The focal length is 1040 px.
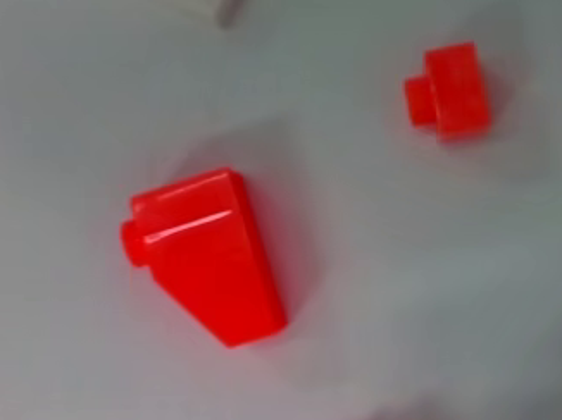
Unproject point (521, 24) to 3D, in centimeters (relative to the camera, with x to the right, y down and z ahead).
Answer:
(4.6, -3.6, 19.7)

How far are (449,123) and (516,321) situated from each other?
40 millimetres

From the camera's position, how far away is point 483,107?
7.25 inches

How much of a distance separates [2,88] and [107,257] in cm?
3.9

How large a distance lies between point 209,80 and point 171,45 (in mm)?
10

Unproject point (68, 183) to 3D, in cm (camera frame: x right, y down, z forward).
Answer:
(-4.1, -0.5, 20.6)

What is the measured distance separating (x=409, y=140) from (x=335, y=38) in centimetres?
2.5

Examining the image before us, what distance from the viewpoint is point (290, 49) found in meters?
0.202

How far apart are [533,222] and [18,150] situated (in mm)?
100

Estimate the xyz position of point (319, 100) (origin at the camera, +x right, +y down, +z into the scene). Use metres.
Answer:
(0.007, -0.021, 0.201)

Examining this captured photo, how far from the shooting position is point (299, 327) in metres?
0.200

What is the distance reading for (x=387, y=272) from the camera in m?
0.199

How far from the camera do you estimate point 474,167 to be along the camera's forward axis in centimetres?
19.7

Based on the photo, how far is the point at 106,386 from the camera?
8.04 inches

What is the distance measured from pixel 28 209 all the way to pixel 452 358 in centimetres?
8.6

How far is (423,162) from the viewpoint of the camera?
19.8cm

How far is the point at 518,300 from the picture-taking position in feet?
0.641

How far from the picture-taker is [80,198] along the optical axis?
206 mm
